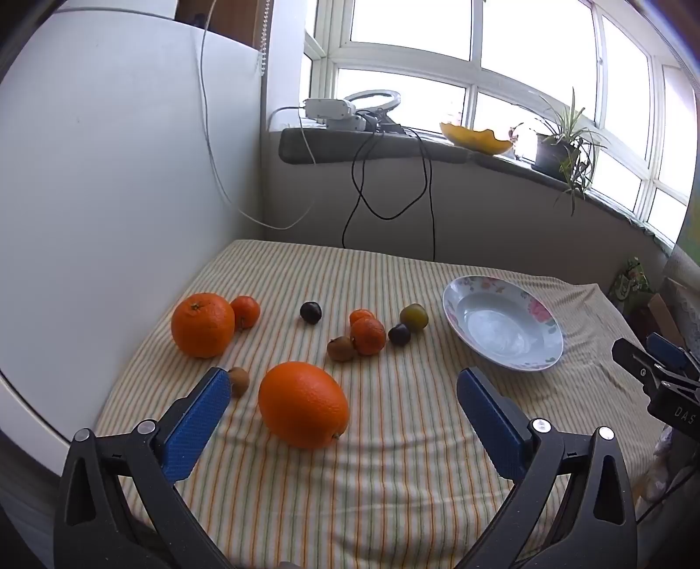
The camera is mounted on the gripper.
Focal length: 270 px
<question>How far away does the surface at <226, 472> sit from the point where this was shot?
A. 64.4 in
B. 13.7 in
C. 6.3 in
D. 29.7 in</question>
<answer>C</answer>
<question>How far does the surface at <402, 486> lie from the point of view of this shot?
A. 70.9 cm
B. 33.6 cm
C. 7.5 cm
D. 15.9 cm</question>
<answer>D</answer>
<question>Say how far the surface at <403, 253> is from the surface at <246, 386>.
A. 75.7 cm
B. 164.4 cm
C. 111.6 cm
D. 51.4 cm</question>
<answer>D</answer>
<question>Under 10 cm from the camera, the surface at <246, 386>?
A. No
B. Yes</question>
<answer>A</answer>
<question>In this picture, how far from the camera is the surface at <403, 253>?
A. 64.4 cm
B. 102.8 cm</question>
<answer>A</answer>
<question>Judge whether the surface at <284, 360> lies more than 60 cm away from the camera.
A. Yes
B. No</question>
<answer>B</answer>
